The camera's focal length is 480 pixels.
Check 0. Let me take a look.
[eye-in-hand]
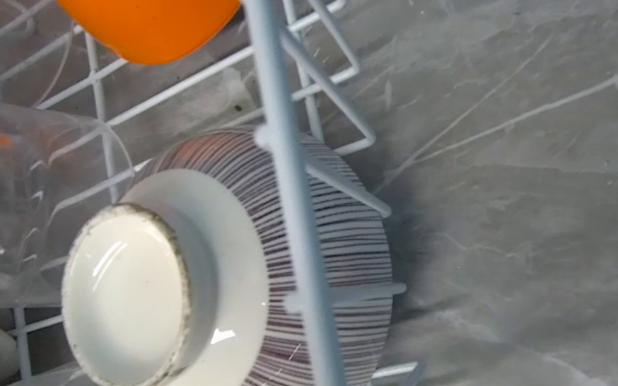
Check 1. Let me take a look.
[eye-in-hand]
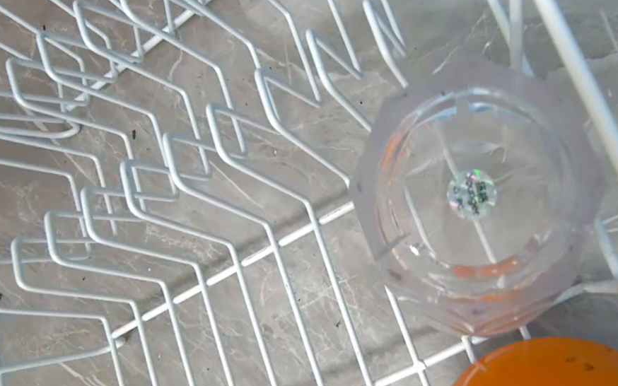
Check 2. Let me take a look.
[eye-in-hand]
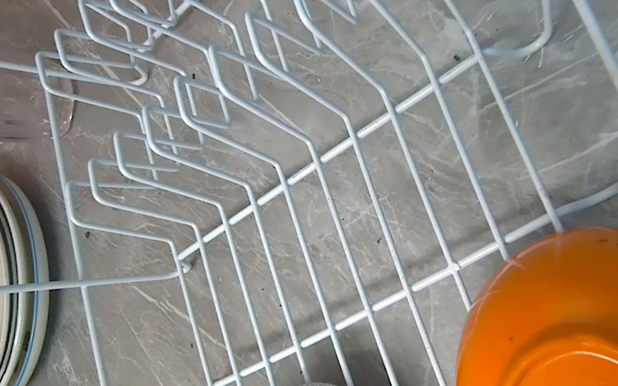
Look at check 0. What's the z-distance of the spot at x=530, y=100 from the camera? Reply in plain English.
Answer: Roughly 16.2 cm.
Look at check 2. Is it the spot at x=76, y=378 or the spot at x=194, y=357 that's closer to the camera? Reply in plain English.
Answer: The spot at x=194, y=357 is nearer.
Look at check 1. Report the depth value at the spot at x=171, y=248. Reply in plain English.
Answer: 32.7 cm from the camera.
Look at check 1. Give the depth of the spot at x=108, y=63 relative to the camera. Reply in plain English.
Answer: Approximately 37.7 cm.
